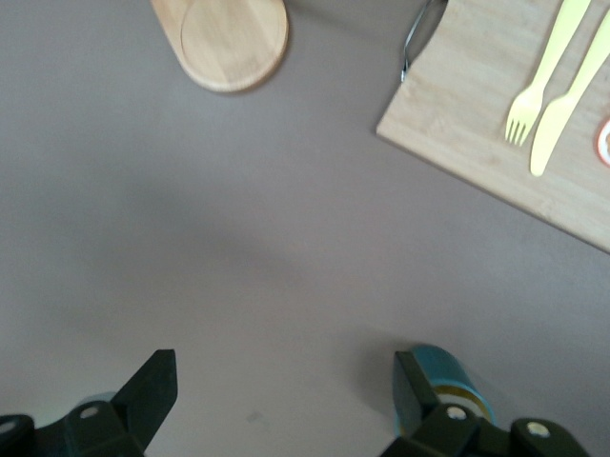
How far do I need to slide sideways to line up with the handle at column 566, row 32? Something like 257 mm to the right.
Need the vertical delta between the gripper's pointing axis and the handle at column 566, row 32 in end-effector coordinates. 236 mm up in the tool frame.
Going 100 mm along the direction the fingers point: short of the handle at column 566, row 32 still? yes
